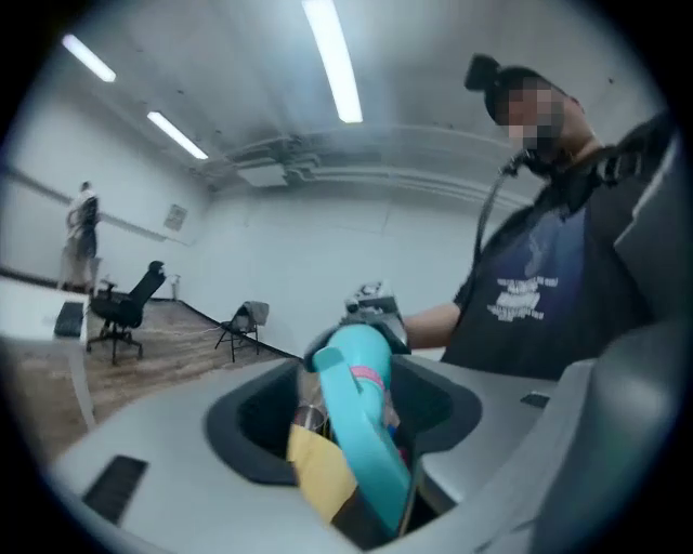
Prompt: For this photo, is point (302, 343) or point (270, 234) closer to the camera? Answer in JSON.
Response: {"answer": "point (302, 343)"}

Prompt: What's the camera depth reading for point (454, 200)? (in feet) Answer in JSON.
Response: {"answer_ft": 8.6}

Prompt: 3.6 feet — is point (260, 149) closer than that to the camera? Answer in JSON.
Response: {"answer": false}

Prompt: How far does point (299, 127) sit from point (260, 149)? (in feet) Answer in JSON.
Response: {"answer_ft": 2.8}

